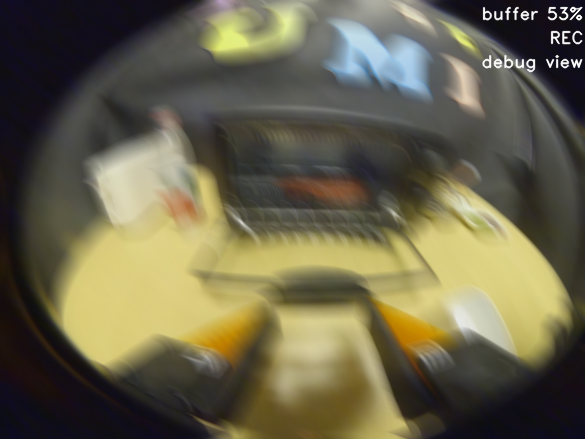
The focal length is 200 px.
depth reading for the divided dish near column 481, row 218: 31.9cm
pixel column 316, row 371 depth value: 12.8cm
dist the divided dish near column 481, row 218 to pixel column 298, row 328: 51.1cm
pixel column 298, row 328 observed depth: 17.4cm
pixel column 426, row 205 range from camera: 25.7cm
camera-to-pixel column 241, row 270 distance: 25.4cm
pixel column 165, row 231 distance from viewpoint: 33.0cm
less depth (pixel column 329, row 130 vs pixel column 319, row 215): Pixel column 329, row 130
